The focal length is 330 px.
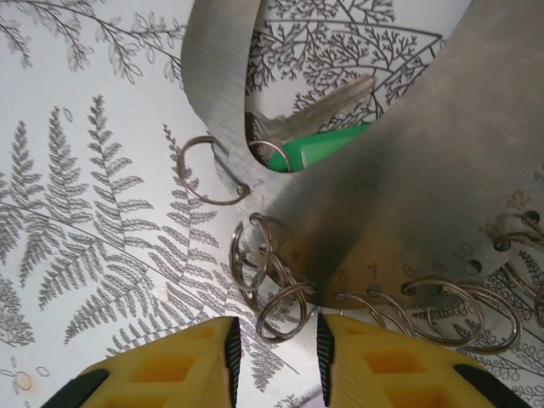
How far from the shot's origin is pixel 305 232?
0.334 ft

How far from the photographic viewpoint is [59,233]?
0.429ft

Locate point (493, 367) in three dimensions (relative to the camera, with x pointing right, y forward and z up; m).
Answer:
(0.065, 0.097, -0.049)

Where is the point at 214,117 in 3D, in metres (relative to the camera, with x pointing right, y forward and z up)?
(-0.019, 0.107, 0.028)

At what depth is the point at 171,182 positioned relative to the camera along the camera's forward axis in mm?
115

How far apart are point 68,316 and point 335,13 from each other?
15.1 centimetres

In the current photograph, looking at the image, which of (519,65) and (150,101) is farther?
(150,101)

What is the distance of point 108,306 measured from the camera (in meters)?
0.130

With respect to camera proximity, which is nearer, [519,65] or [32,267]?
[519,65]

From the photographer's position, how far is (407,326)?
0.099 metres

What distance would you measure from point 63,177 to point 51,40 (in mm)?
50

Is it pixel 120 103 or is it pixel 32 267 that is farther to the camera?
pixel 32 267

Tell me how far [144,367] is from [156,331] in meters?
0.066

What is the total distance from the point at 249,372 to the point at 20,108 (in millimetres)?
132

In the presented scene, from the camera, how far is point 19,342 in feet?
0.479

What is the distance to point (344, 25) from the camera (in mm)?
94

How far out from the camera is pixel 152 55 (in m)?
0.110

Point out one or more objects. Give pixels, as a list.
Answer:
- split ring [280,315]
- keyring [379,297]
